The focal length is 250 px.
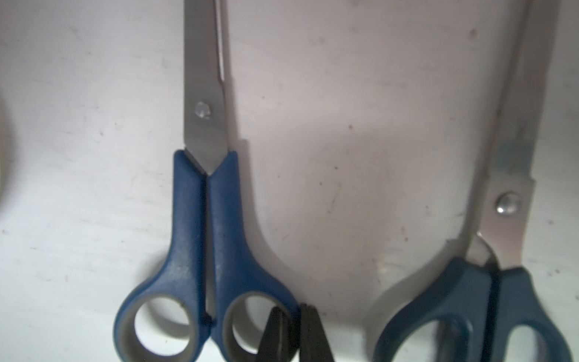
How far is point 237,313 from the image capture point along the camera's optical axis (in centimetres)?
9.6

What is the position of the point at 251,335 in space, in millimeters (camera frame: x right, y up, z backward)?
(-15, -56, -98)

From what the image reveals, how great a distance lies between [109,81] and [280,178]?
6.5 cm

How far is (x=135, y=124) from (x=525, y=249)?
0.139m

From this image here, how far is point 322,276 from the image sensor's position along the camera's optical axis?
0.302 feet

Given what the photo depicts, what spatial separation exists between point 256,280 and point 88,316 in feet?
0.244

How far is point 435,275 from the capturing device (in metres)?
0.090

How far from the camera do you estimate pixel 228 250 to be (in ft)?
0.283

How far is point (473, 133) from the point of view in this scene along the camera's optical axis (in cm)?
8.0

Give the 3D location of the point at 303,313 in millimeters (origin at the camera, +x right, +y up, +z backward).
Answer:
(5, -44, -88)

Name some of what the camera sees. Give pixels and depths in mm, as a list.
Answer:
- blue-handled scissors [205,222]: 89 mm

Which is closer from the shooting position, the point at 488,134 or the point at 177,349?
the point at 488,134

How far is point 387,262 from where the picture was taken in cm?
9.0

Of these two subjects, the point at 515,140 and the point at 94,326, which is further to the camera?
the point at 94,326

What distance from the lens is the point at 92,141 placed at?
8.7 centimetres

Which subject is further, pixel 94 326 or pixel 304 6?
pixel 94 326

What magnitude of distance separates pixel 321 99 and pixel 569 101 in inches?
2.96

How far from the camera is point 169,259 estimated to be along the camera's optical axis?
3.45 inches
